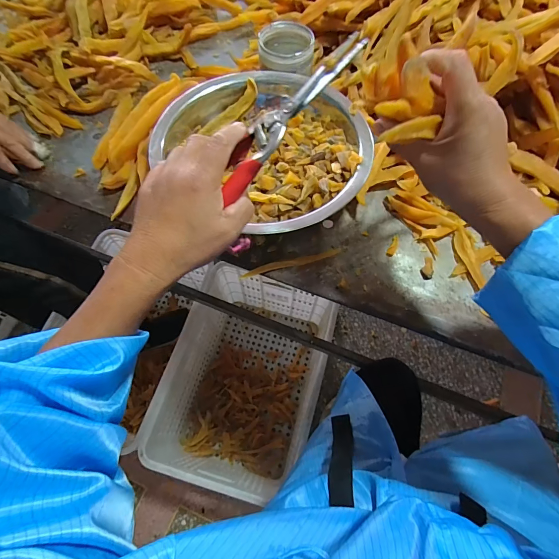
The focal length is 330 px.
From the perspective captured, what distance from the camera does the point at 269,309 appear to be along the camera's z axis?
1.142 meters

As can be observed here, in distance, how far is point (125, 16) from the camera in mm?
597

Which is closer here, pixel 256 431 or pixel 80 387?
pixel 80 387

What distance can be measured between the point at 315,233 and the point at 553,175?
0.998 feet

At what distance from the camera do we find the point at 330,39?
1.896 ft

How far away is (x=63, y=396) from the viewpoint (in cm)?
21.8

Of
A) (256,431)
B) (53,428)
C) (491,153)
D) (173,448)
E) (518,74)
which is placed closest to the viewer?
(53,428)

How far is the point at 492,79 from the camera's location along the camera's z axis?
16.67 inches

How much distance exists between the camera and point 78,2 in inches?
24.02

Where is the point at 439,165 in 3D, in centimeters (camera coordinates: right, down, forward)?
(12.5, -8.9, 26.2)

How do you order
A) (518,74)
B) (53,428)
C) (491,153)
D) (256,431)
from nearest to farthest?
(53,428), (491,153), (518,74), (256,431)

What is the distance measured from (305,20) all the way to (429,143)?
1.497ft

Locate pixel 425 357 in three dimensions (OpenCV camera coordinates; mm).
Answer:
(490, 261, 1127)

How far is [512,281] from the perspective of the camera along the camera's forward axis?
0.248 meters

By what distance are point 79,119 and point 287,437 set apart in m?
0.933

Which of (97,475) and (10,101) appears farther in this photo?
(10,101)

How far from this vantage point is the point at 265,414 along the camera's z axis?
1.025 meters

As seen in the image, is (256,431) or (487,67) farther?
(256,431)

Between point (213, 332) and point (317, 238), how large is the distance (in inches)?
27.79

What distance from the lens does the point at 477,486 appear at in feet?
1.644

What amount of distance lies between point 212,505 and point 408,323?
88.8 cm

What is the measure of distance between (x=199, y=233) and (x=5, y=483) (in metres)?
0.189

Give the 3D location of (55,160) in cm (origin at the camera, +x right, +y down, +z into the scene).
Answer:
(-33.8, -18.0, 50.6)
